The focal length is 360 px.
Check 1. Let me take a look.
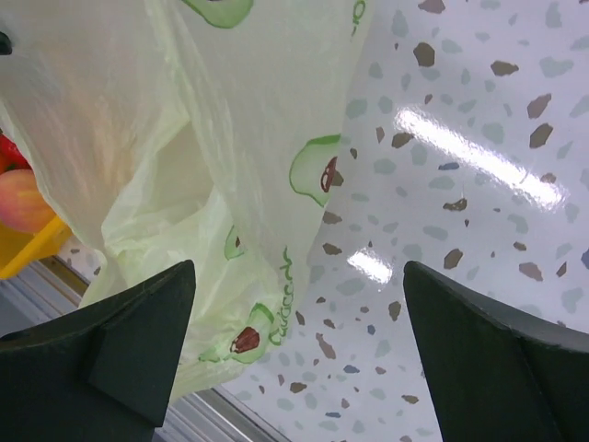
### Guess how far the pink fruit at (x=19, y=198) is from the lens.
I'd estimate 38.6 cm.

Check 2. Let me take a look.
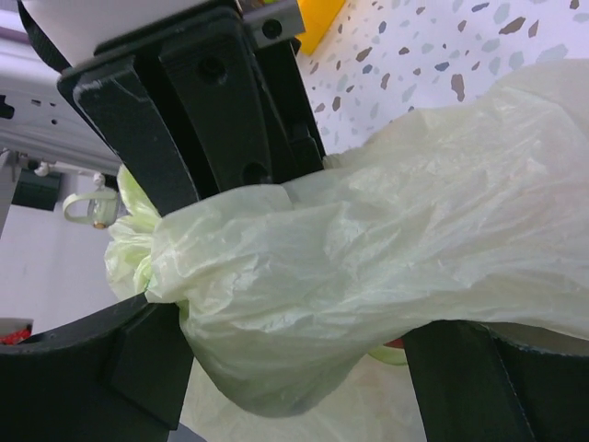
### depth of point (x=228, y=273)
About 9.2 cm from the camera.

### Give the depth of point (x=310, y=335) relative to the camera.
It's 9.0 cm away.

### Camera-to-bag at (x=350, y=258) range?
The bag at (x=350, y=258) sits about 9.5 cm away.

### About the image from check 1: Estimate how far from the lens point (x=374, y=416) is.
The depth is 36.4 cm.

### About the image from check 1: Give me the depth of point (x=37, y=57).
The depth is 26.0 cm.

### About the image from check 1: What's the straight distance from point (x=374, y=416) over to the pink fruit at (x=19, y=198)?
My estimate is 43.9 cm.

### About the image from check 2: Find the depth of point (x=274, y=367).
It's 9.7 cm away.

